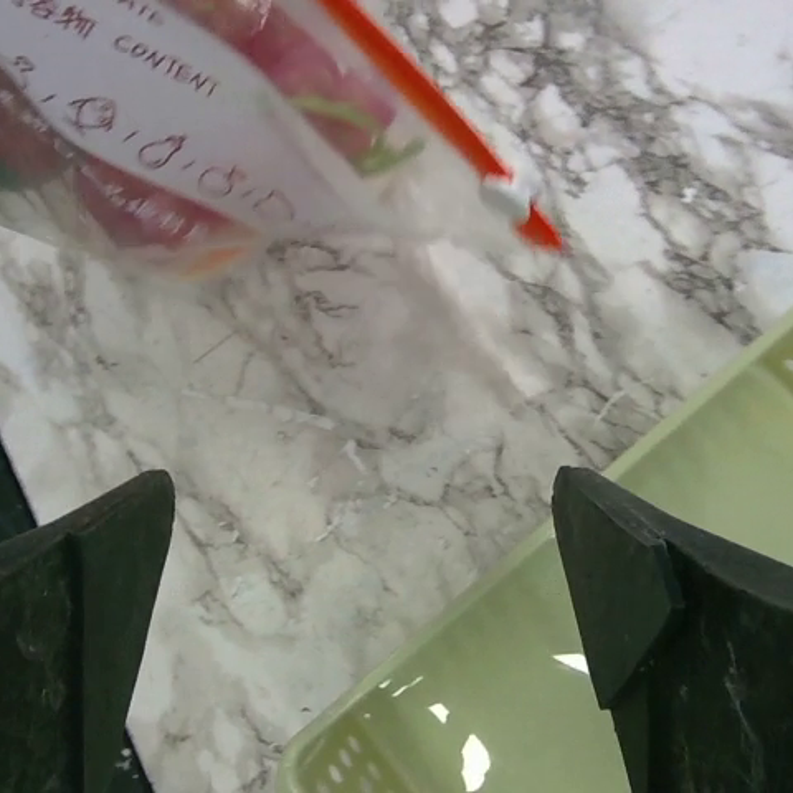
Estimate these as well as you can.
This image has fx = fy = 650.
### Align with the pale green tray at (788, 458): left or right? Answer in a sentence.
Aligning the TCP with the pale green tray requires a shift to the right.

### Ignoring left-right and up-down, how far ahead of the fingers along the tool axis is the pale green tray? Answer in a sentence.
In the pointing direction, the distance still to close between the jaws and the pale green tray is 9.1cm.

